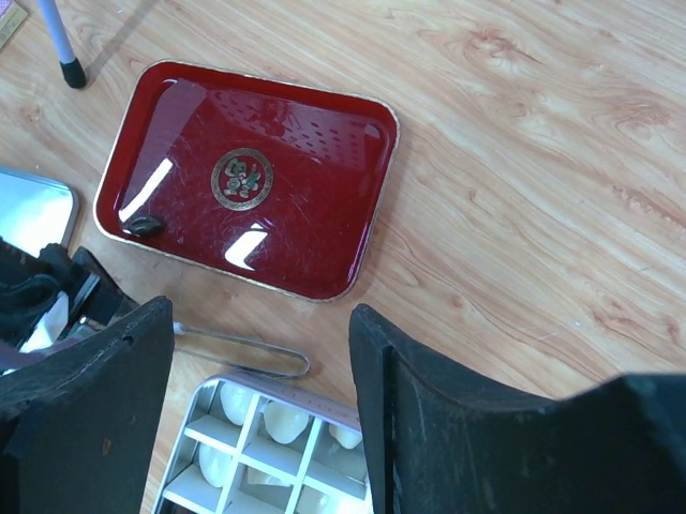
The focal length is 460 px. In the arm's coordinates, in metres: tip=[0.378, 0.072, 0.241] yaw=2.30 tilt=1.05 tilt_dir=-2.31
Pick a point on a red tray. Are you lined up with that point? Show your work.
Red tray: at (250, 160)
Where the gripper would land, going straight down: (326, 322)
Offset right in the image ~ -0.062 m
Offset up in the image ~ 0.140 m
Image right, in the arm's axes = (cos(yaw), sin(yaw)) = (cos(2.30), sin(2.30)) = (-0.666, 0.746)
Image up, in the arm's axes = (-sin(yaw), cos(yaw)) = (-0.746, -0.666)
Move = offset right * image right + offset up * image up = -0.062 * (-0.666, 0.746) + 0.140 * (-0.746, -0.666) = (-0.063, -0.139) m
Target = tip + move = (0.378, 0.072) + (-0.063, -0.139) = (0.315, -0.067) m
Length of the move = sqrt((-0.063)**2 + (-0.139)**2) = 0.153 m
Lined up (within 0.02 m)? 0.153 >= 0.02, so no
